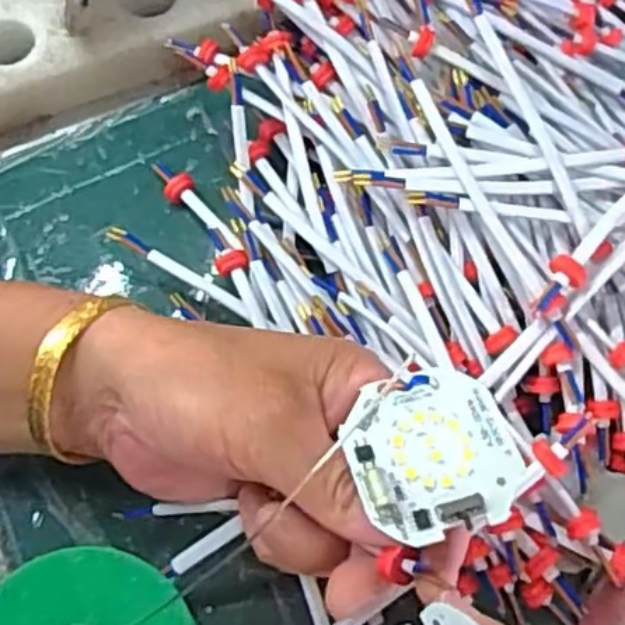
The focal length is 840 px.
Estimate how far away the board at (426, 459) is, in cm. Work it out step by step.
Endpoints: (356, 494), (517, 435)
Actual span ≈ 4.7 cm
Span in the image = √((517 - 356)² + (494 - 435)²) = 171 px
Depth = focal length × actual span / span in the image = 840 × 4.7 / 171 = 23.1 cm
